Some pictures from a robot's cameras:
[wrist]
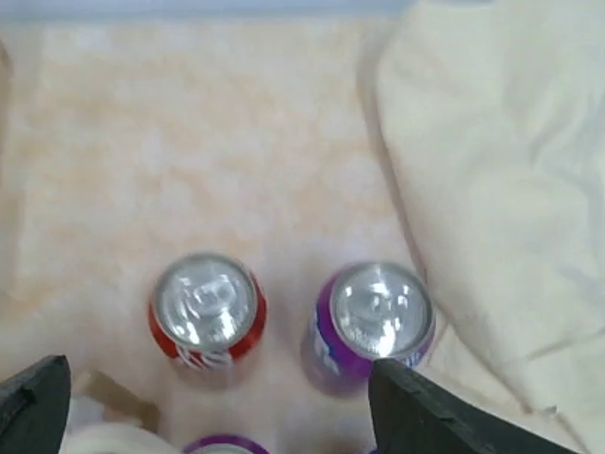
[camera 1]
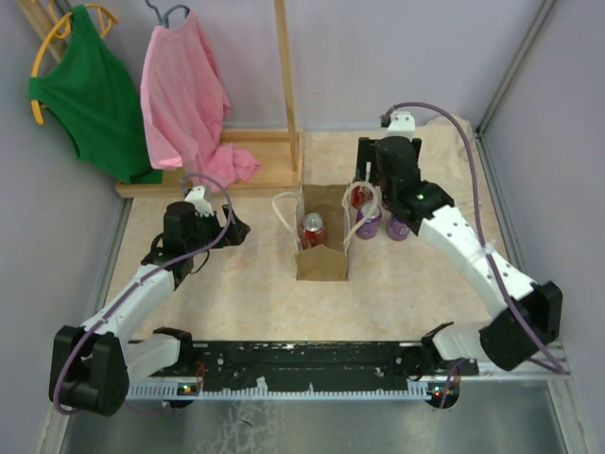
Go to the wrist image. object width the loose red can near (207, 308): 62 mm.
